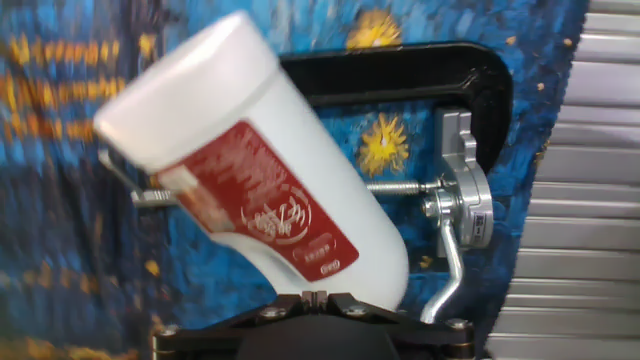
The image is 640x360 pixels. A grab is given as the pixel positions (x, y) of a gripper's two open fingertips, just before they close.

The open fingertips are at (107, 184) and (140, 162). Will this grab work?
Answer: Yes

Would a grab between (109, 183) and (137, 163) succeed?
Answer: Yes

